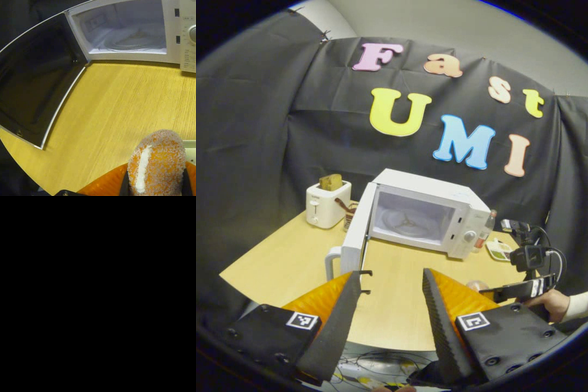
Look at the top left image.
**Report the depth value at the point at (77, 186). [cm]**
22.9 cm.

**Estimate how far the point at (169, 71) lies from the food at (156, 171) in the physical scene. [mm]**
314 mm.

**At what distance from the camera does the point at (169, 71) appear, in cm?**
32.5 cm.

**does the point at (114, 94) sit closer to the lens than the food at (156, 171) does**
No.

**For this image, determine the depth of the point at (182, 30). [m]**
0.206 m.

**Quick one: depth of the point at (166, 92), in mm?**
283 mm.

